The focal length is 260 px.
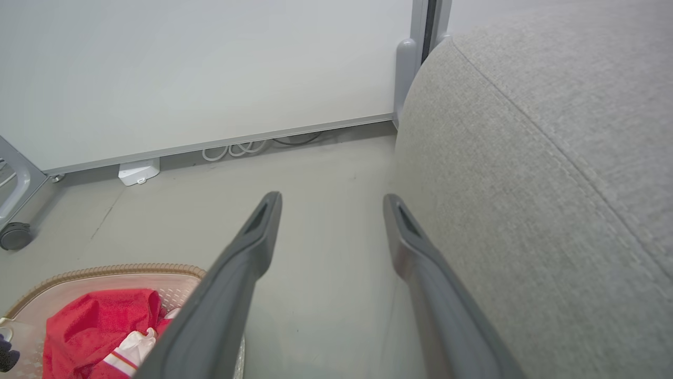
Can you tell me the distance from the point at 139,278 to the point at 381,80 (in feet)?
1.817

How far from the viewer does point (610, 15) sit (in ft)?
0.613

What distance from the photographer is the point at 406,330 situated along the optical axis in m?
0.375

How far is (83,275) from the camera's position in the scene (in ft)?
1.044

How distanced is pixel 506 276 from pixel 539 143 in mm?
75

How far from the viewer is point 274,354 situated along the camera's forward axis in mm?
372

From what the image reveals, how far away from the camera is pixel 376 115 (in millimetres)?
625

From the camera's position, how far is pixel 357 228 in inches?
19.89

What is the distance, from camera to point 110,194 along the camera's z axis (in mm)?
656

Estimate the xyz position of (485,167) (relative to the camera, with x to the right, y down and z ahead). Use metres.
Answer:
(0.097, -0.013, 0.164)

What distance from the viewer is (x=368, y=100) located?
23.31 inches

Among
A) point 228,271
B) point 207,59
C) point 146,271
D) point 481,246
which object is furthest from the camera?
point 207,59

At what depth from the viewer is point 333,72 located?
0.535 metres

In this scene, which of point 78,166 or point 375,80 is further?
point 78,166

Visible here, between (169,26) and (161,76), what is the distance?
0.335 ft

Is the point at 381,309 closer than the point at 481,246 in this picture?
No

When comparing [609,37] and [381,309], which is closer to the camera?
[609,37]

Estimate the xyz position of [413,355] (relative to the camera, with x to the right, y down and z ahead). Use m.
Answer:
(0.109, 0.233, 0.350)

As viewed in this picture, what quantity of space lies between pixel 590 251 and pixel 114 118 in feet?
2.513

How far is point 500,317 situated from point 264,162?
2.028 ft

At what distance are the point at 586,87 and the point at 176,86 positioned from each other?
62.0 centimetres

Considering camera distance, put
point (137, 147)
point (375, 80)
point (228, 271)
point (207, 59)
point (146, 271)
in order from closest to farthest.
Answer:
1. point (228, 271)
2. point (146, 271)
3. point (207, 59)
4. point (375, 80)
5. point (137, 147)

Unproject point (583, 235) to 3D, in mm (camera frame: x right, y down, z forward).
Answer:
(108, 21, 106)
